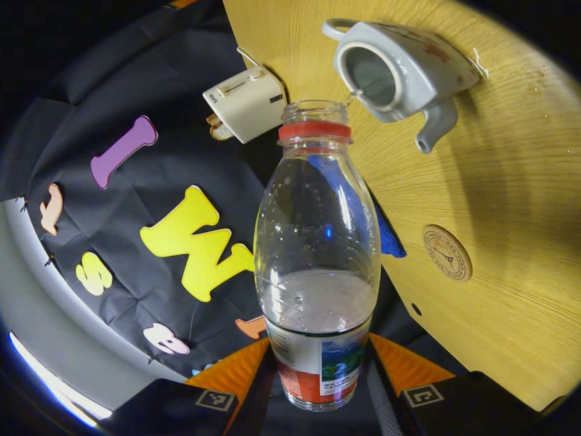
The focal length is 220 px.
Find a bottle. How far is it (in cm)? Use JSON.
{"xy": [317, 235], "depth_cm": 8.2}
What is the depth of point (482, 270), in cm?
24.0
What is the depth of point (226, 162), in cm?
53.6
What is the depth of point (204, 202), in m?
0.560
